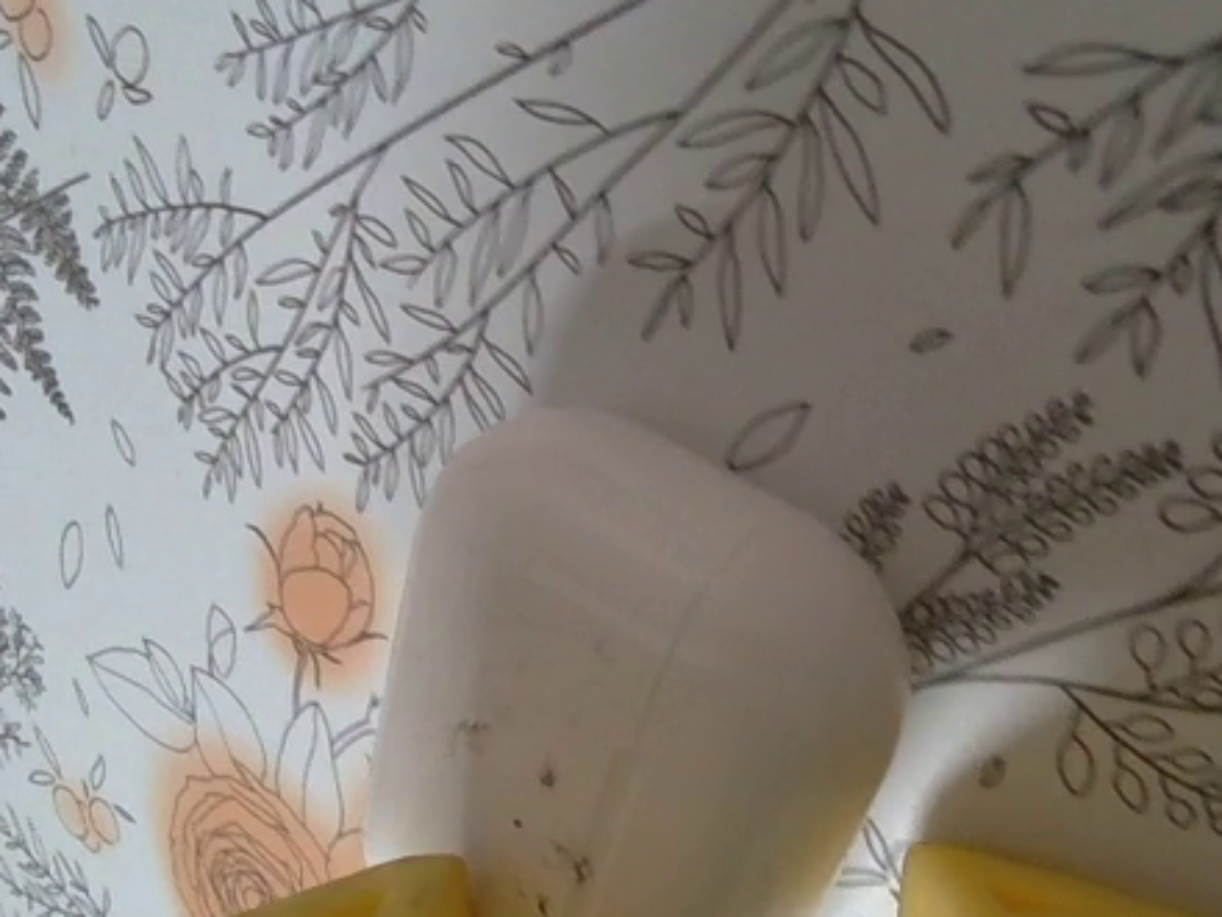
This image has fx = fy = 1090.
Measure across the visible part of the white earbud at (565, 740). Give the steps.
Real span ≈ 4.2 cm
Edge pixels: (393, 656), (835, 872)
Span in the image = √((835 − 393)² + (872 − 656)²) = 492 px
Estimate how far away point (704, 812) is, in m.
0.079
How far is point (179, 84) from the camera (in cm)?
12.1
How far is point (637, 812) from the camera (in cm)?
8.1
